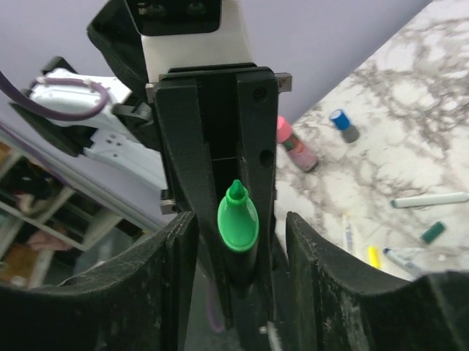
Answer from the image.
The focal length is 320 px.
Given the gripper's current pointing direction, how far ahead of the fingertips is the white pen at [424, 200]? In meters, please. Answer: 0.169m
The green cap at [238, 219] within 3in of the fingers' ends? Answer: yes
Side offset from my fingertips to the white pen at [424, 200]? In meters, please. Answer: right by 0.238m
